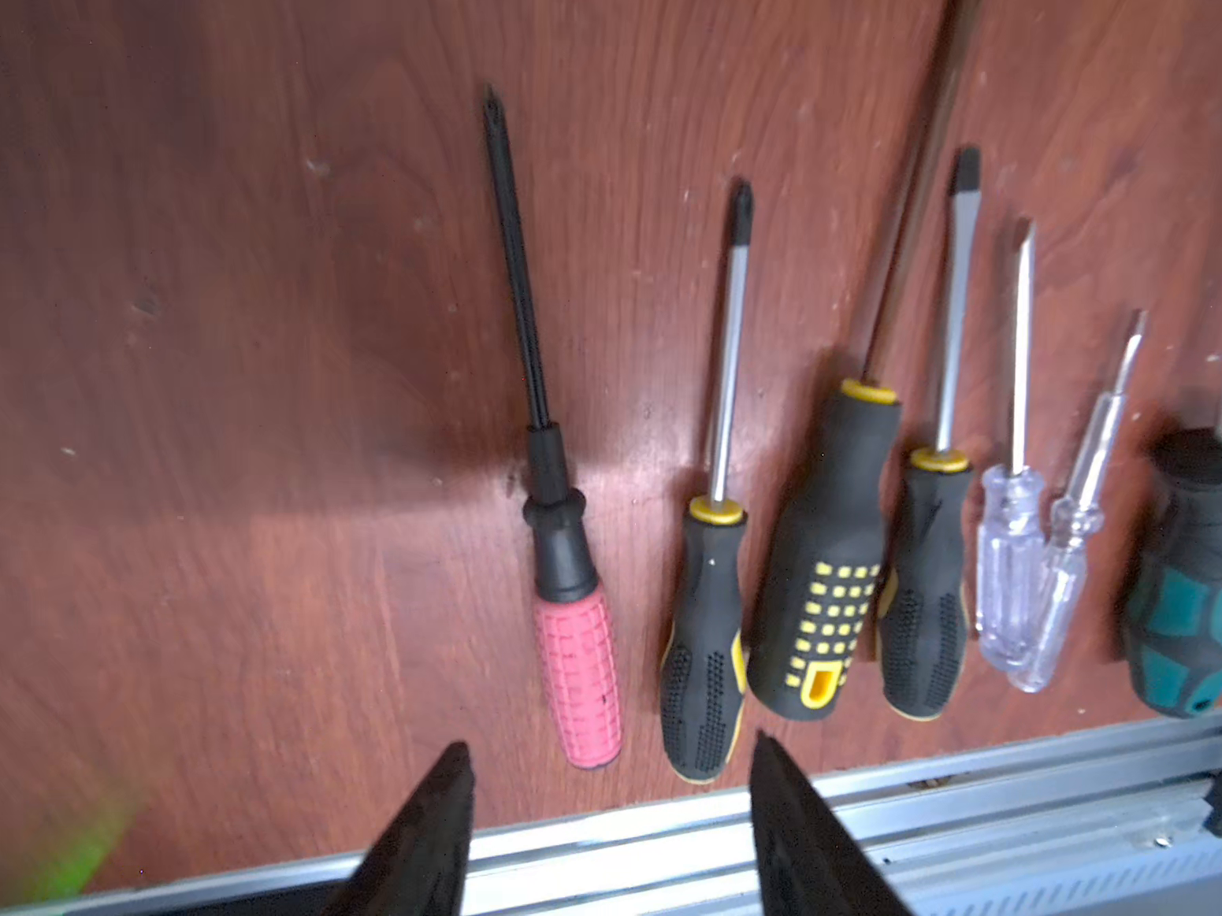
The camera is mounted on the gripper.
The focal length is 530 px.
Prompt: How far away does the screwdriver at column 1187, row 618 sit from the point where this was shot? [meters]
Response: ~0.181 metres.

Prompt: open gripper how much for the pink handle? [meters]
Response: ~0.019 metres.

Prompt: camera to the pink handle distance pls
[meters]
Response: ~0.140 metres.

